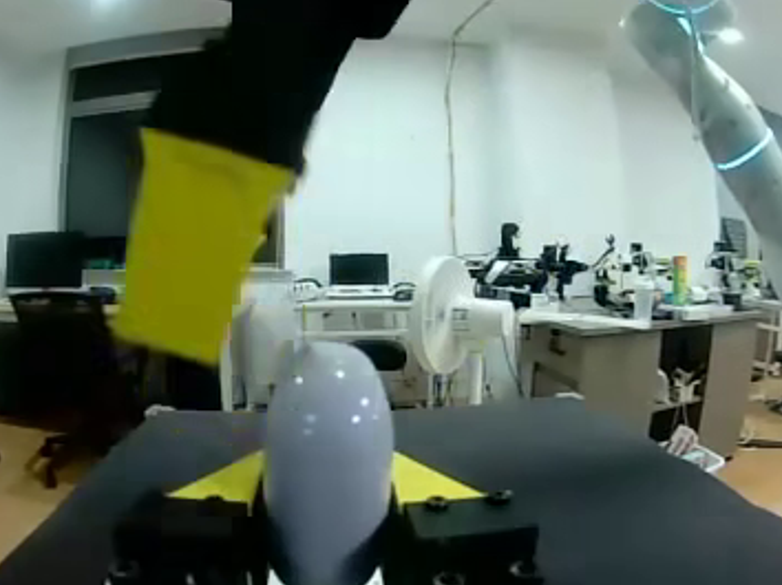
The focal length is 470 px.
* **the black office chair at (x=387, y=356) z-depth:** 2022 millimetres.
